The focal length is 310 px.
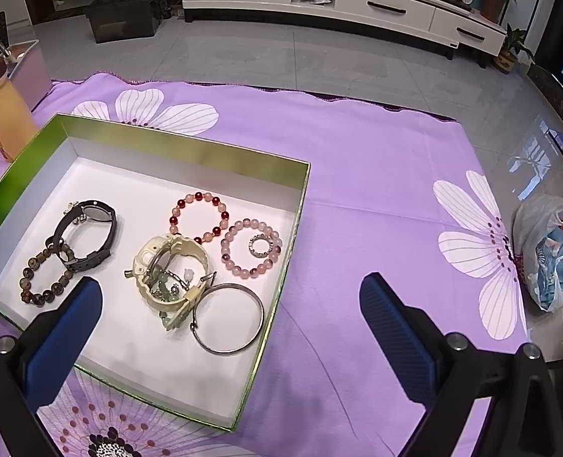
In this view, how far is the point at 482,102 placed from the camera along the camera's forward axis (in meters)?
1.375

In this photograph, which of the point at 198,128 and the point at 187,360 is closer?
the point at 187,360

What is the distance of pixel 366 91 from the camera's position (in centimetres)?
123.0

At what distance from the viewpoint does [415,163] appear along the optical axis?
0.373 m

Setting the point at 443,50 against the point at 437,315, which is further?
the point at 443,50

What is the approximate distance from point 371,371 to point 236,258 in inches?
6.25

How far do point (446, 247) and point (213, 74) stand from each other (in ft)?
3.896

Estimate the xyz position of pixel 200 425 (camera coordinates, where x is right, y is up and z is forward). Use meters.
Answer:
(-0.055, -0.156, 0.201)

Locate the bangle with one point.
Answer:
(230, 318)

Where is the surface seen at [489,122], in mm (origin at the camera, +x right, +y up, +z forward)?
(1117, 494, 1285)

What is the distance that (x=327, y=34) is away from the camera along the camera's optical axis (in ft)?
4.820

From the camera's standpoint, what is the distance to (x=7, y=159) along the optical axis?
0.959 ft

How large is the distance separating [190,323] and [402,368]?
0.641 ft

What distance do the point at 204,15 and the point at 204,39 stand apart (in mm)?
260

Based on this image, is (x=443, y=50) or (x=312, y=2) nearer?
(x=312, y=2)

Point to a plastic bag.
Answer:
(560, 250)

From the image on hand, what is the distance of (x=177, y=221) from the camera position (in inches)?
11.25

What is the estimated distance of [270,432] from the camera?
206 mm

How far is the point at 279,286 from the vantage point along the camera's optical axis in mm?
191
